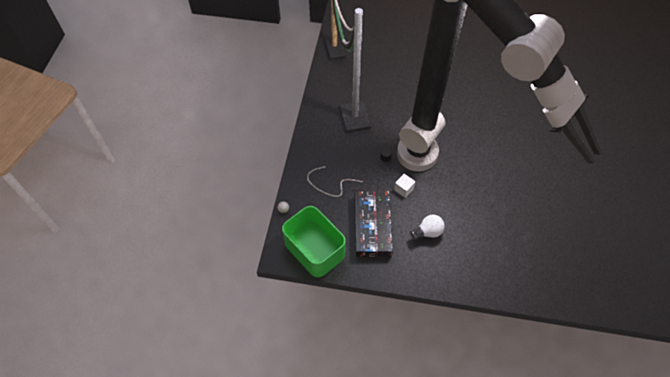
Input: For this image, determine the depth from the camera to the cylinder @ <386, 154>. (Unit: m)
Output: About 1.55 m
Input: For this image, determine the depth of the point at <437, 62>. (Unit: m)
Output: About 1.22 m
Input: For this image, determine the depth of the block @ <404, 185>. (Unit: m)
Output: About 1.48 m
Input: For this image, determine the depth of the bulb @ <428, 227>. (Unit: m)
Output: About 1.41 m
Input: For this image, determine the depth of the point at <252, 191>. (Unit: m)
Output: About 2.46 m
